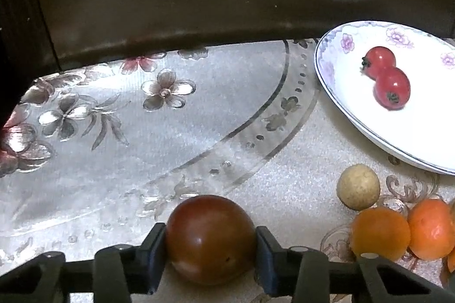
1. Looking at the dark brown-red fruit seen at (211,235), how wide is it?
38 mm
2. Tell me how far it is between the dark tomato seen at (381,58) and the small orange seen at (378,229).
156 mm
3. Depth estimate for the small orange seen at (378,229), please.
144 mm
